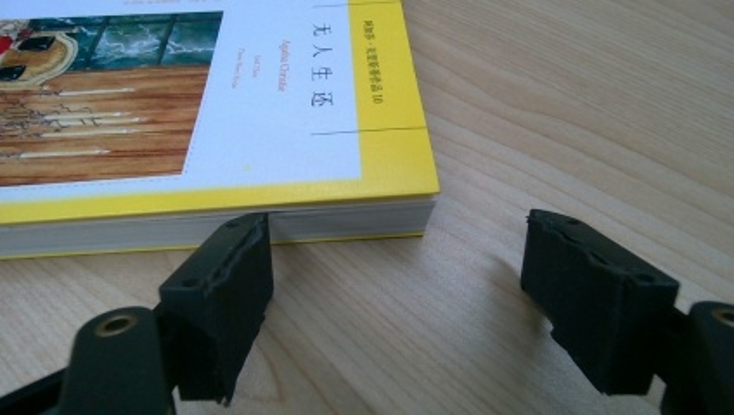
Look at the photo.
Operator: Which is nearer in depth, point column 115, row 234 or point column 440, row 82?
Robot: Between point column 115, row 234 and point column 440, row 82, the one closer to the camera is point column 115, row 234.
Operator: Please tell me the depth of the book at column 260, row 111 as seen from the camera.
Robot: The depth at the book at column 260, row 111 is 11.4 cm.
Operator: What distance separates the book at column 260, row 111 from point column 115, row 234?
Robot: The real-world distance between the book at column 260, row 111 and point column 115, row 234 is approximately 5.3 cm.
